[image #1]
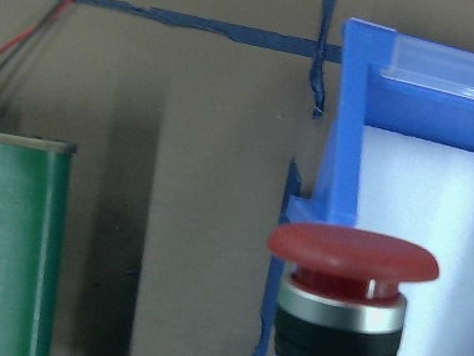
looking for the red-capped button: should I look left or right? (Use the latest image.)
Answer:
right
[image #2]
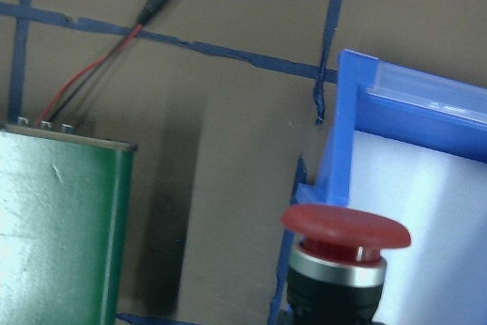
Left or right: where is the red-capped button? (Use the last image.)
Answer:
right
